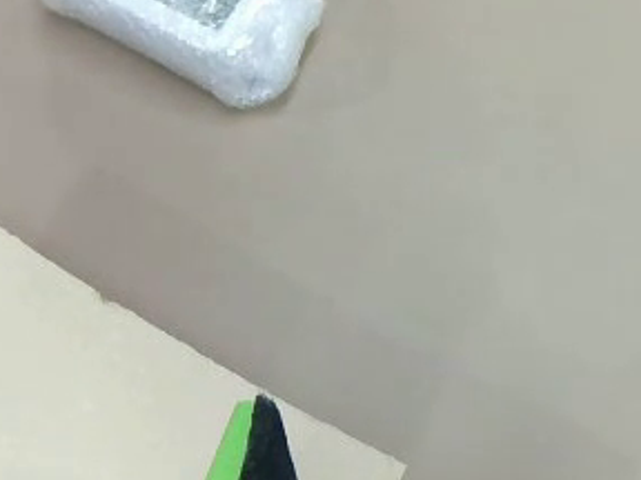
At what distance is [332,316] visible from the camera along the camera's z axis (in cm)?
43.5

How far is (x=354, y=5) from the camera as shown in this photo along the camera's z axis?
47.5 centimetres

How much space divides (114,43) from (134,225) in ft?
0.376

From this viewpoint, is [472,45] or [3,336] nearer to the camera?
[3,336]

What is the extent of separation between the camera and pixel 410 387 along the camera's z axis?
426mm

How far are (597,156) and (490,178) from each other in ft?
0.221

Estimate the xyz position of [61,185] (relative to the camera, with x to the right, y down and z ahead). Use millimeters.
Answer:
(-152, -29, 454)

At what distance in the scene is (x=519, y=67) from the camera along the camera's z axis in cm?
46.4

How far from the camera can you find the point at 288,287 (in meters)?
0.439

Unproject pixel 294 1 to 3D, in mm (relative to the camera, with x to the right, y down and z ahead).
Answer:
(-16, -130, 428)

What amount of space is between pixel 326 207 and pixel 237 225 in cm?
5.1

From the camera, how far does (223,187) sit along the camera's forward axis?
17.80 inches

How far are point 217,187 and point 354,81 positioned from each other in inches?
3.99

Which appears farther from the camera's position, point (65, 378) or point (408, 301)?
point (408, 301)

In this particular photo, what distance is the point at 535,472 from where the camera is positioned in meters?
0.414

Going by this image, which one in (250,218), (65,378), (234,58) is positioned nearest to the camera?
(65,378)

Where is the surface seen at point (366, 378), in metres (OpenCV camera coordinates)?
(0.023, 0.075, 0.428)

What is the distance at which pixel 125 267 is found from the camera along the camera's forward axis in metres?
0.443

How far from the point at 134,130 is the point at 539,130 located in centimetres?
23.7

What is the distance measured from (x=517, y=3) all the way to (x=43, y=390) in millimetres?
351

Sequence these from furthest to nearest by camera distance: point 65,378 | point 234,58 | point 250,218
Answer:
1. point 250,218
2. point 234,58
3. point 65,378

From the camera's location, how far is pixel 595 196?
44.6cm

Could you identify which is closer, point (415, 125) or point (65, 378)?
point (65, 378)
